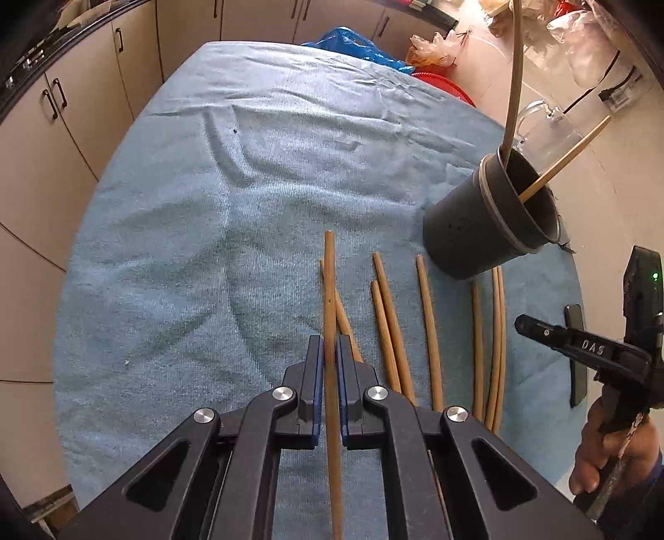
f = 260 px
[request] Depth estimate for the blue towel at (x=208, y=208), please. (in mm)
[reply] 167 mm
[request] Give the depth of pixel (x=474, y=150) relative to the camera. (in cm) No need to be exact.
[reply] 30 cm
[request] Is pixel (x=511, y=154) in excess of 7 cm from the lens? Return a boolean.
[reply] true
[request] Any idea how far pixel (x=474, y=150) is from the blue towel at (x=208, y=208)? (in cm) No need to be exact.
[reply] 36 cm
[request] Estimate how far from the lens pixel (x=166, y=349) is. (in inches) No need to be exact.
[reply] 5 in
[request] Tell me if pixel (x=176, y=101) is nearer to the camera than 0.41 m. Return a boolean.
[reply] true
